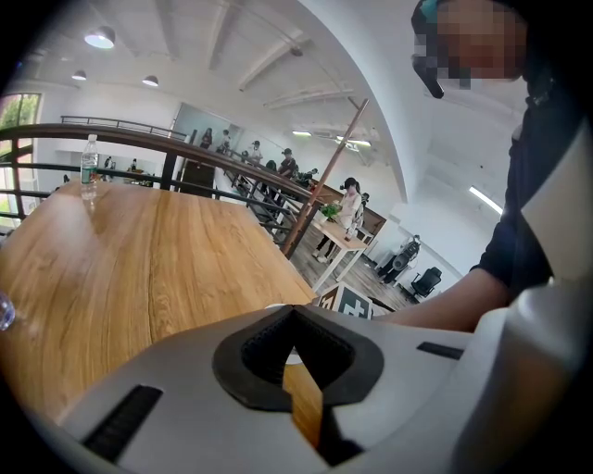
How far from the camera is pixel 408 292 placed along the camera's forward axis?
3133 millimetres

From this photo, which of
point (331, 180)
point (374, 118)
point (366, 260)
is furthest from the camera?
point (331, 180)

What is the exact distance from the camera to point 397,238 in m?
3.354

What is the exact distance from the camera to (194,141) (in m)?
3.619

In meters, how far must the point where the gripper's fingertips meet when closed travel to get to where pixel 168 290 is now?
0.317

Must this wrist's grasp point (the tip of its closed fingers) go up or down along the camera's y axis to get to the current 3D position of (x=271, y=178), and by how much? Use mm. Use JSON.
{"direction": "up", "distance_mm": 477}

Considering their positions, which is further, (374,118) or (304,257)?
(304,257)

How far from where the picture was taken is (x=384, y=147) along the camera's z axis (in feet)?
4.926

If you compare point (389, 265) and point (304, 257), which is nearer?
point (304, 257)

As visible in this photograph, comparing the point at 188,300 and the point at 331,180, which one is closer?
the point at 188,300

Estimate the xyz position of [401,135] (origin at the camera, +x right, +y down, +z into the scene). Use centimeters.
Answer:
(137.9, -130.7, 129.0)

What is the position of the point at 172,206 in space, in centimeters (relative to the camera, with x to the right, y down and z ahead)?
(-50.5, -12.7, 47.0)

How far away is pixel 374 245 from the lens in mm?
3703

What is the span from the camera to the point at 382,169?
3565 mm

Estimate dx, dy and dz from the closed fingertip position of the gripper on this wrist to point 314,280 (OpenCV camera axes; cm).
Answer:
(28.8, 57.7, 183.9)

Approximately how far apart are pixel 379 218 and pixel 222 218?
4.161 meters

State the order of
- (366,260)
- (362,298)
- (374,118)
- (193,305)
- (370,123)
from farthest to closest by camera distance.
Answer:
(366,260) → (370,123) → (374,118) → (193,305) → (362,298)

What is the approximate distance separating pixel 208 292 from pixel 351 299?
0.310 m

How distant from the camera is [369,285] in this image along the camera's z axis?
2.630m

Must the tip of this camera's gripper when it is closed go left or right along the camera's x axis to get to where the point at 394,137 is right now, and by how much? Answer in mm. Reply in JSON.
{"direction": "right", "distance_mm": 1172}

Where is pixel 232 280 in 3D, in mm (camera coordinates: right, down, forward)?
(-171, 119, 361)

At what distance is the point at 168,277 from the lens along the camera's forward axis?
10.14 inches

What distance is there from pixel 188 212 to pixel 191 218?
5.2 cm

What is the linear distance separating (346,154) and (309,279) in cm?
440.3

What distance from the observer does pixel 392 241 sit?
342.6 cm

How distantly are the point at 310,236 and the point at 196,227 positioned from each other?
3.032 metres

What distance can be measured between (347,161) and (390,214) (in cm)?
224.1
